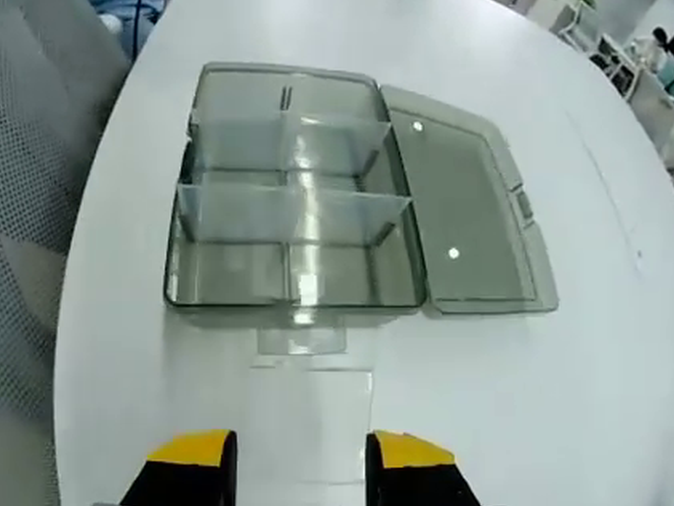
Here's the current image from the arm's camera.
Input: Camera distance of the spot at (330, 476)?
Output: 15 centimeters
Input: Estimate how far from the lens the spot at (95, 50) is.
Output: 20 centimeters
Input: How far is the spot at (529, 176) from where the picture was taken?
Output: 29 centimeters
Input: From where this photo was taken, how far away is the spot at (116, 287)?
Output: 16 centimeters
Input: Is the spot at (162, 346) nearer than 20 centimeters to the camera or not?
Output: yep
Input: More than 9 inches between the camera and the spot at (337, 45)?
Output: yep
